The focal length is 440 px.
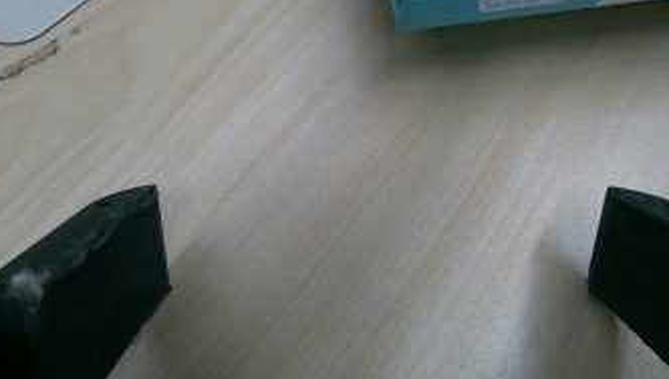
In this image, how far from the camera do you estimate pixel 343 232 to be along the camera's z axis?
10.3cm

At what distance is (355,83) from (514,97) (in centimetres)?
4.4

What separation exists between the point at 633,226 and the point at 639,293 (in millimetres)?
12

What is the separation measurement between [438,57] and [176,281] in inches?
3.59

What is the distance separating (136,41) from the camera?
128mm

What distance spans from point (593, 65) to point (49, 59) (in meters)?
0.157

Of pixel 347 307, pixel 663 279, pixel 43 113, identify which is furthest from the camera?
pixel 43 113

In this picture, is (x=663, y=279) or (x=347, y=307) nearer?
(x=663, y=279)

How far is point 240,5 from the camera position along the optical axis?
13.3cm

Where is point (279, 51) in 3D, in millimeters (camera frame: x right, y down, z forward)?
(-16, -40, 126)

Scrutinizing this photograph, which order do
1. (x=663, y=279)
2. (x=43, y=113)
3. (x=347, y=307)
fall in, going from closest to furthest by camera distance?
(x=663, y=279) < (x=347, y=307) < (x=43, y=113)

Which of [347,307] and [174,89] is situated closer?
[347,307]

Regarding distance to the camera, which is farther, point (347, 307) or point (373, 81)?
point (373, 81)

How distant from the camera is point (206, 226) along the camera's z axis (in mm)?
104

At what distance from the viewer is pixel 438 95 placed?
119 millimetres

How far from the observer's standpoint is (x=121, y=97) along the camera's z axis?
0.392 feet

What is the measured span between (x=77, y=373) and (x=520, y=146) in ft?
0.342

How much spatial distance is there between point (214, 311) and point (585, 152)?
0.098 metres

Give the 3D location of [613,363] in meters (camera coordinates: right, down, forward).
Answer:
(0.058, 0.036, 0.091)

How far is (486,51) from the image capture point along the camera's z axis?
0.125 metres

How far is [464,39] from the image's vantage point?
127 millimetres

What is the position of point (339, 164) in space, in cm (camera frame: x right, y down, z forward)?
(0.1, -0.6, 11.0)

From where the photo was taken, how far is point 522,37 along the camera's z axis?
0.127 meters
